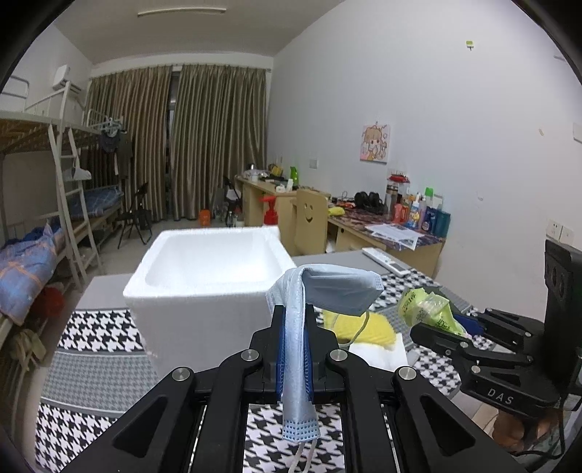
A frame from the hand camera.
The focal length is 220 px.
Query: So how far away from us is the blue face mask at (320, 291) in this picture? A rough figure will do.
Result: 14 cm
Query: Assess if the white foam box at (203, 277) is at a larger distance from the camera than the white cloth at (378, 351). (Y/N)
Result: Y
Query: The surface at (442, 400) is how far from the camera? A rough figure will do.
Result: 5 cm
Query: Camera-to-surface at (190, 79) range? A rough figure will do.
Result: 257 cm
Query: Please report the distance between the lens and the surface at (189, 303). A rough figure will do.
Result: 17 cm
